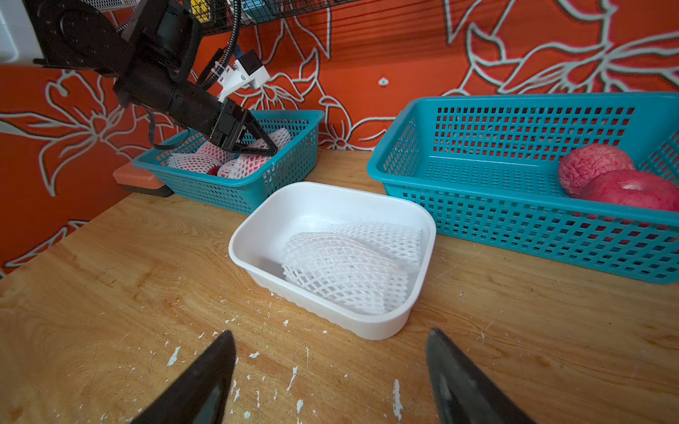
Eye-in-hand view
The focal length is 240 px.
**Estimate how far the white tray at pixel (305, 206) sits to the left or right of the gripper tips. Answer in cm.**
Left: 5.0 cm

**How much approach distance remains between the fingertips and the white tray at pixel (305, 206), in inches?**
Roughly 12.2 in

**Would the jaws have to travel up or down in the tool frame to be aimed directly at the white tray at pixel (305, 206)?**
Down

